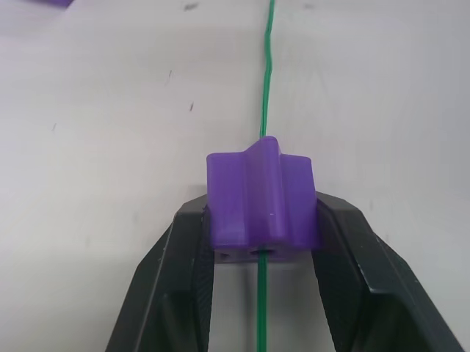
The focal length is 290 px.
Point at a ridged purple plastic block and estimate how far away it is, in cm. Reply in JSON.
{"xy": [261, 198], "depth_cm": 7.9}
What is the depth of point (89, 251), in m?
0.100
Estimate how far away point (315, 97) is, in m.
0.126
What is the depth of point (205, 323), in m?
0.071
